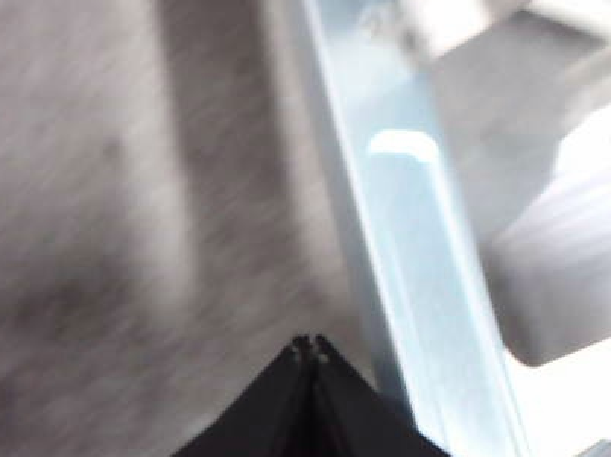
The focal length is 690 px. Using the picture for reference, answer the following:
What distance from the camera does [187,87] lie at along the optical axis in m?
0.18

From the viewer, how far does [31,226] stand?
0.14 m

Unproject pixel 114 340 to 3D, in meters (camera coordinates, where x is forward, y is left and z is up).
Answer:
(0.147, 0.041, -0.024)

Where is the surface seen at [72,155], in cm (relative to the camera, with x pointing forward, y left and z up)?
(15.0, 5.0, 1.6)

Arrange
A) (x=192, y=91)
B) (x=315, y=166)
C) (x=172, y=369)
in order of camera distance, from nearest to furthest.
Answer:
(x=172, y=369)
(x=192, y=91)
(x=315, y=166)

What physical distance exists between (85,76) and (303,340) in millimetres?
80

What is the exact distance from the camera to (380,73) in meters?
0.14

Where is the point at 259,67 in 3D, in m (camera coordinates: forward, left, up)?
(0.194, 0.013, 0.045)

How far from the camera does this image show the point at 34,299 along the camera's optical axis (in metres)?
0.14

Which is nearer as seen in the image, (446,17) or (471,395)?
(471,395)

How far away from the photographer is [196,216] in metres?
0.17

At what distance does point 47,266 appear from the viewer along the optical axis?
14.1 centimetres

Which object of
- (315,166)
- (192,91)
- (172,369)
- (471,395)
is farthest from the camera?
(315,166)

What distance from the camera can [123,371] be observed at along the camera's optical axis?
0.15 metres

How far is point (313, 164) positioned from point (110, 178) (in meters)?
0.06

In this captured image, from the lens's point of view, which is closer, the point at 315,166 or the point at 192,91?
the point at 192,91

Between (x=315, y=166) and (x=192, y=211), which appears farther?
(x=315, y=166)

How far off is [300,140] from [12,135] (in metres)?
0.08

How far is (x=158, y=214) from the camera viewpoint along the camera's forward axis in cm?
16.2

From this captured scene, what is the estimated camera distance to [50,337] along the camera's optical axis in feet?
0.45

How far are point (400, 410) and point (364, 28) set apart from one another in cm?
7.6
